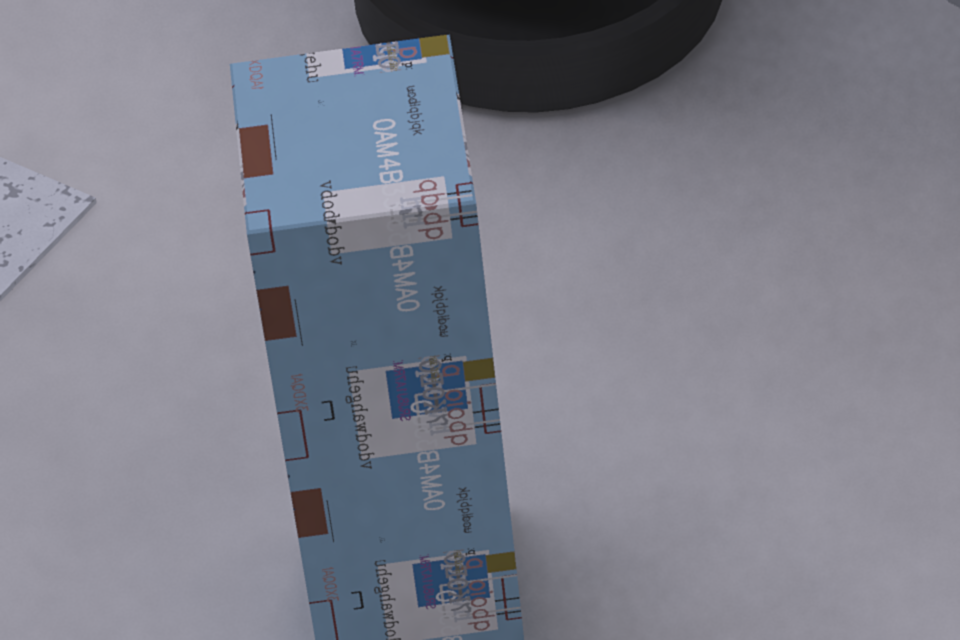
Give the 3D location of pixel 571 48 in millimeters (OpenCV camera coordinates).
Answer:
(33, -97, 1424)

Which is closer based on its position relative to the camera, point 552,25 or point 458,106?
point 458,106

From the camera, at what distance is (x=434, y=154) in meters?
1.132

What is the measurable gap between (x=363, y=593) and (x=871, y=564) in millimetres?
172

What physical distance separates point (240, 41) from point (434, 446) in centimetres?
34.1

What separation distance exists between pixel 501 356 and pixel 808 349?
0.105 m

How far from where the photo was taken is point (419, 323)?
114.9 cm

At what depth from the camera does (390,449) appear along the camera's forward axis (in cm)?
118.6

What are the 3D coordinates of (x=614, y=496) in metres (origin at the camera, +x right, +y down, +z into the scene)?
(0.044, 0.058, 1.317)

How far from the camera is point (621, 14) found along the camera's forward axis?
56.29 inches

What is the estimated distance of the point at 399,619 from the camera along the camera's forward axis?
1242 millimetres

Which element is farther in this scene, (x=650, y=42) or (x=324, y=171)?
(x=650, y=42)

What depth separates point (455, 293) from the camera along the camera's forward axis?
3.747 ft

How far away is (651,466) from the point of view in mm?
1325

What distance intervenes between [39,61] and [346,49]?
347mm

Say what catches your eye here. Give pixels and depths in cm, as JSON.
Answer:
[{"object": "box", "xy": [379, 339], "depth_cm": 115.2}]

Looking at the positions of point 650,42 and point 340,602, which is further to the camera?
point 650,42

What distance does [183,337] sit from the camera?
1384 millimetres
